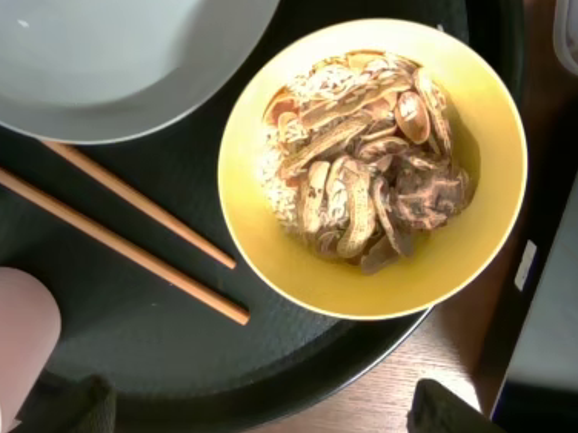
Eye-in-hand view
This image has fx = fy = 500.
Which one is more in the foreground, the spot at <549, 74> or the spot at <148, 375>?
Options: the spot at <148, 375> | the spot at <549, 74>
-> the spot at <549, 74>
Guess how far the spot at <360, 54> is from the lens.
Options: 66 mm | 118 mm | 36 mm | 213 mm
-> 213 mm
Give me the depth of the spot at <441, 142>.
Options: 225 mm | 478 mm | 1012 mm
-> 225 mm
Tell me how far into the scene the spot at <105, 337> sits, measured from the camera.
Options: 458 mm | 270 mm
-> 270 mm
